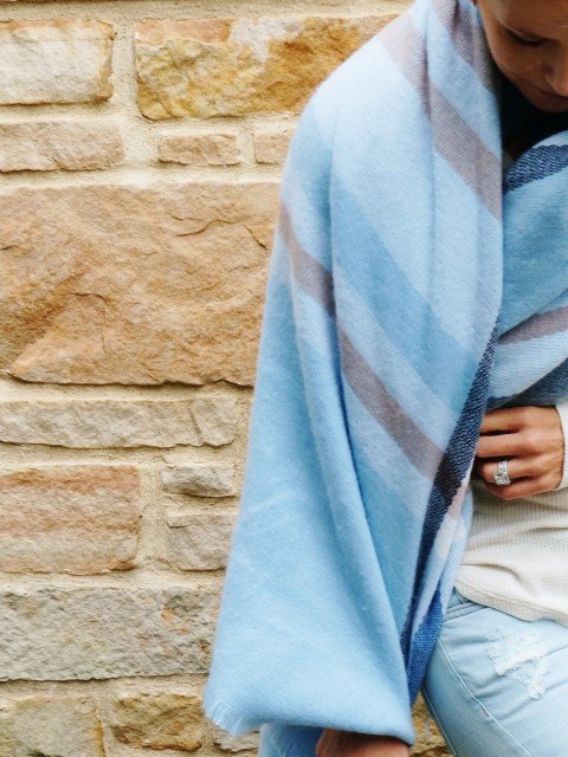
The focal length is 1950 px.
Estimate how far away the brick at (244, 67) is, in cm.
203.5
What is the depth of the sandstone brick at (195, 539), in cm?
203.4
